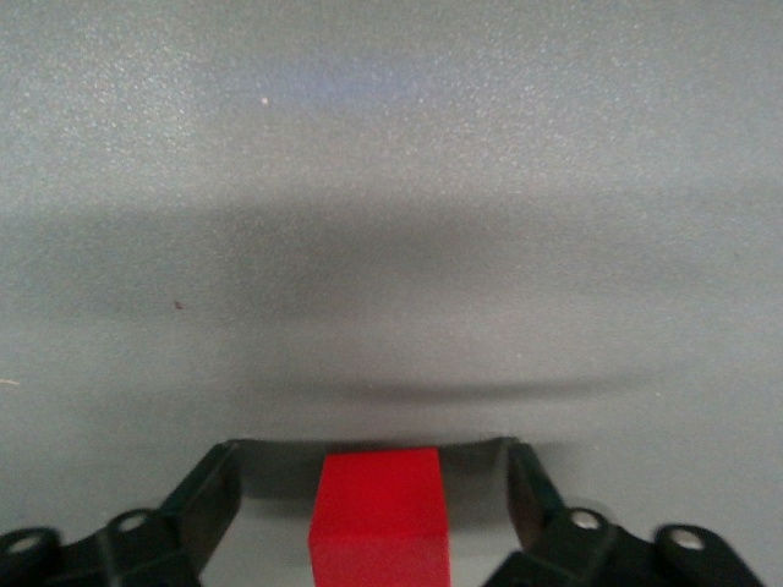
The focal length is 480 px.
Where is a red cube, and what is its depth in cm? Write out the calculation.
Pixel: (379, 528)
Edges: (312, 523), (446, 517)
Apparent size = √((446 - 312)² + (523 - 517)²) = 134 px
True size ≈ 3.4 cm
Depth = focal length × true size / apparent size = 480 × 3.4 / 134 = 12.2 cm
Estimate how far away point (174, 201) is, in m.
0.125
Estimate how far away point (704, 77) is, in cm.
11.9
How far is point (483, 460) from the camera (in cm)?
14.8
